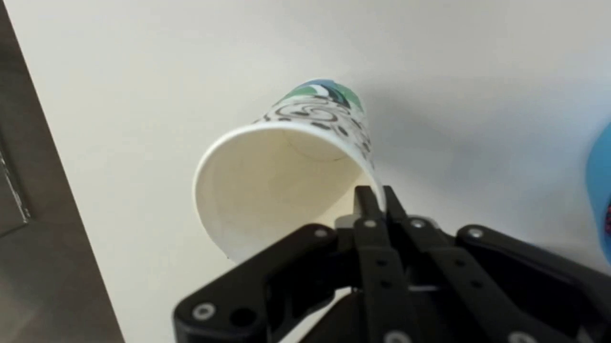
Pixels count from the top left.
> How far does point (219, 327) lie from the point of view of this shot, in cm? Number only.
8.2
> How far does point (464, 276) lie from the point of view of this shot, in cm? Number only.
9.2
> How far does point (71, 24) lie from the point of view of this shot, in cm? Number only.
25.9
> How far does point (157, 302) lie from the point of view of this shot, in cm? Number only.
38.8
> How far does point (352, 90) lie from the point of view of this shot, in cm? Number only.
27.1
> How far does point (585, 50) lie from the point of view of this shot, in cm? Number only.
25.1
